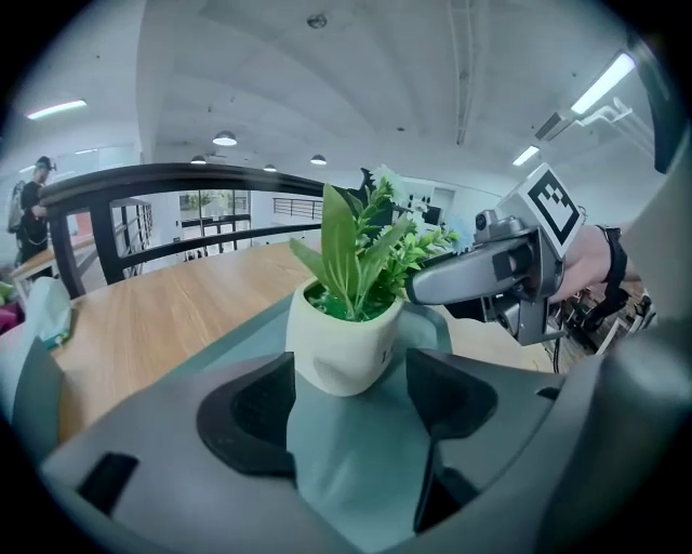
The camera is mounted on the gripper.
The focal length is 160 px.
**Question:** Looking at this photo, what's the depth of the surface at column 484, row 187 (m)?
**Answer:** It's about 3.841 m away.

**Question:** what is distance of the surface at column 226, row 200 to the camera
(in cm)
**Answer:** It's roughly 539.1 cm from the lens.

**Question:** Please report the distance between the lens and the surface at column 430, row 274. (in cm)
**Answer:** 10.7 cm, roughly.

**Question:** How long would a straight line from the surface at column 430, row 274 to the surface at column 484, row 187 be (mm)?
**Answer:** 6220 mm

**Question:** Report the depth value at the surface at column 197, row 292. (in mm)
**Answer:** Estimated at 230 mm.

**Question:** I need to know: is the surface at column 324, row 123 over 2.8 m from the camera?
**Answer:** Yep

